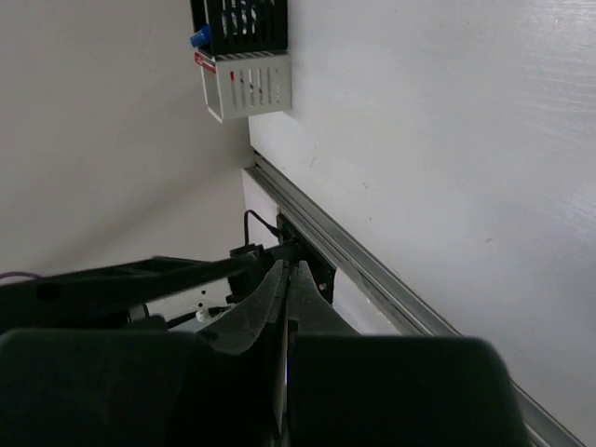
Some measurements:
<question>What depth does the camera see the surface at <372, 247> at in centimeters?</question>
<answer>44.3 centimetres</answer>
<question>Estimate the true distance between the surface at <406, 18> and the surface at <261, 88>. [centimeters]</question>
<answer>24.8 centimetres</answer>
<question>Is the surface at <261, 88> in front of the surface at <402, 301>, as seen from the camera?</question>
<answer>No</answer>
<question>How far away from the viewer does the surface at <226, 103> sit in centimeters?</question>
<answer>48.7 centimetres</answer>
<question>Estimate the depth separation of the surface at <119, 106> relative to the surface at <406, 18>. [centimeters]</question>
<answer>35.0 centimetres</answer>
